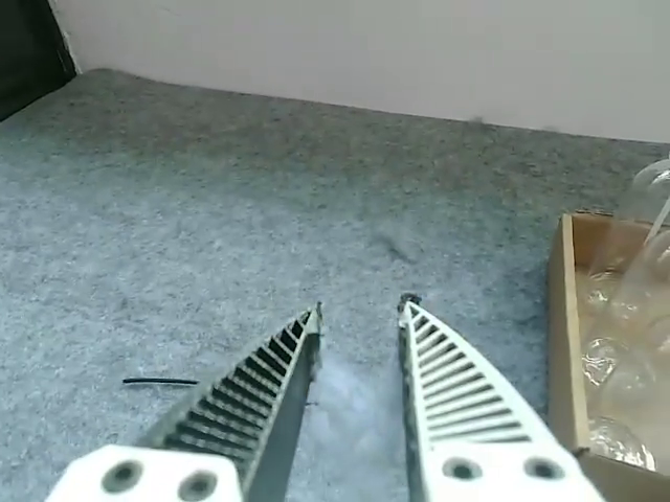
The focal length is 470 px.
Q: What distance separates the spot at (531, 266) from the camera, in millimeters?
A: Estimated at 314 mm.
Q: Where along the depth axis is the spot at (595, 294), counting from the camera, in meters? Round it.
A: Maybe 0.29 m.
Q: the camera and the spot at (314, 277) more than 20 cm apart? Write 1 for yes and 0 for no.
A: 1
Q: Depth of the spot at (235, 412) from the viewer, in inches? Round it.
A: It's roughly 4 in from the lens.
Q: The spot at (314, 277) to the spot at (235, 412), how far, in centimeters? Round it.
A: Looks like 22 cm.
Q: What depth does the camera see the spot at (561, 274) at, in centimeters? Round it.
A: I'd estimate 27 cm.
